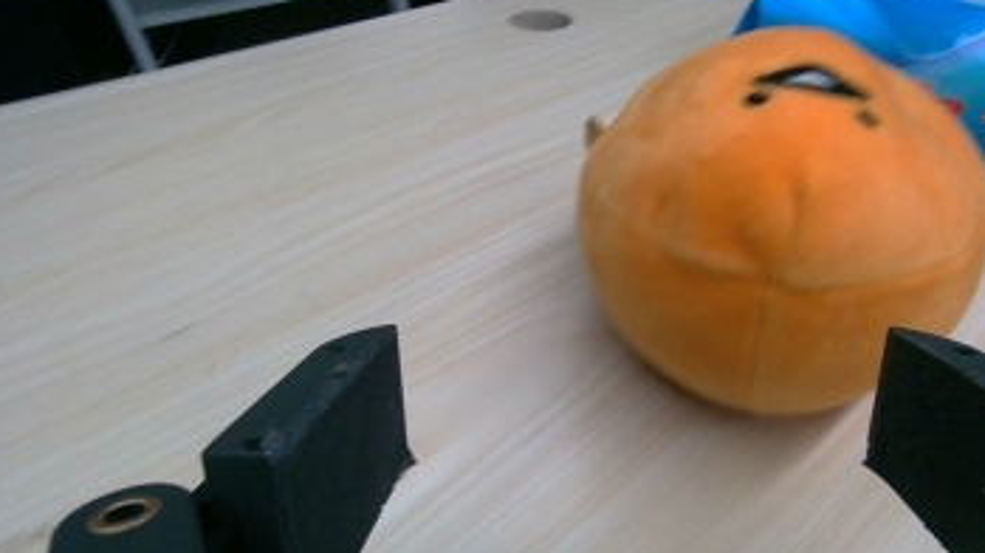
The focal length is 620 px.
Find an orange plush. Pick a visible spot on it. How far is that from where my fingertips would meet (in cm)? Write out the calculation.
Where the fingertips would meet: at (636, 359), depth ≈ 11.4 cm
Orange plush: at (786, 184), depth ≈ 14.9 cm
Forward = object depth - fingertip depth = 14.9 - 11.4 = 3.5 cm
Right of the fingertips ≈ 3.9 cm
Down from the fingertips ≈ -4.0 cm
Distance = √(forward² + right² + down²) = √(3.5² + 3.9² + (-4.0)²) = 6.6 cm
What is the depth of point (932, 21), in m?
0.315
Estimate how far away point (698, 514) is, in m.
0.181
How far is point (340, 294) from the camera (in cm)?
24.5
